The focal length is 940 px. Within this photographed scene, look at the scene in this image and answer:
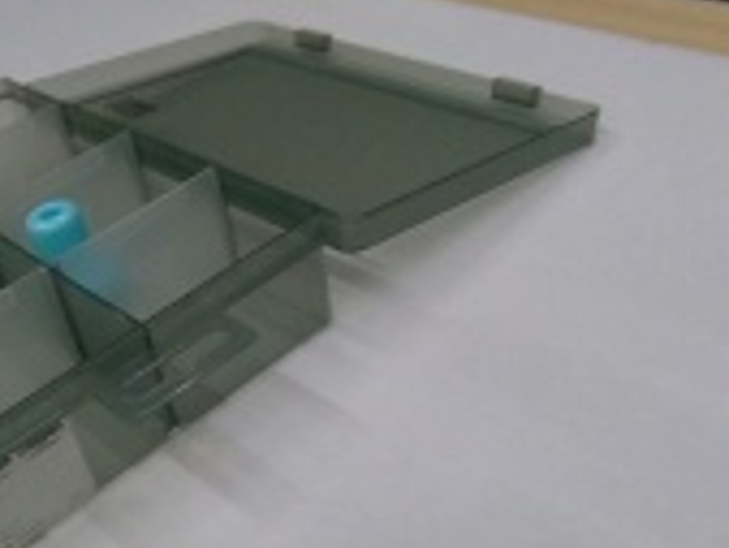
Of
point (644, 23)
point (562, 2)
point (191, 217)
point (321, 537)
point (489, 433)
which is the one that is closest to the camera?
point (321, 537)

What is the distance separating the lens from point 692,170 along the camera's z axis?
0.342 m

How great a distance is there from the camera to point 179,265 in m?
0.300

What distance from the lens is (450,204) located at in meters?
0.325

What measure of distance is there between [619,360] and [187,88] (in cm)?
24.4

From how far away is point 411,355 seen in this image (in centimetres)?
28.0

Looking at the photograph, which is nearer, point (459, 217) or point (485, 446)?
point (485, 446)

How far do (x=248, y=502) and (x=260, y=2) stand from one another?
365 mm

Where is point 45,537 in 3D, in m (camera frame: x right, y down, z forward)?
(-0.084, 0.069, 0.236)

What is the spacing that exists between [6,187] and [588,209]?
213mm

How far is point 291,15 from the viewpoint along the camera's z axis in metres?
0.513

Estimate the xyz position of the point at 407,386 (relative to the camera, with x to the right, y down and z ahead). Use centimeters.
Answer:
(1.2, 3.2, 26.9)

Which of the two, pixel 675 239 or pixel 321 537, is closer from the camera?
pixel 321 537

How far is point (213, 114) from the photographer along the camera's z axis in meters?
0.409

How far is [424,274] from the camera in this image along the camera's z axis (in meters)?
0.312

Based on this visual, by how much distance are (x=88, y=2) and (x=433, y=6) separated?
0.224m

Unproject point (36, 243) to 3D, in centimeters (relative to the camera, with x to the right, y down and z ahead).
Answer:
(-10.5, -1.0, 29.1)

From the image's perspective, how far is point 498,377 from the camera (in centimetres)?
26.8

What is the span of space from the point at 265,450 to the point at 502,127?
7.14 inches

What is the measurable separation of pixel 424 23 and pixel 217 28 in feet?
0.375

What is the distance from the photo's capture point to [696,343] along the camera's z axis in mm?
271

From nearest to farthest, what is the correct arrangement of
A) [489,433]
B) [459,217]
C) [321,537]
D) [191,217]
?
[321,537] < [489,433] < [191,217] < [459,217]

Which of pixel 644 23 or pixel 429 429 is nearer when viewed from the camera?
pixel 429 429
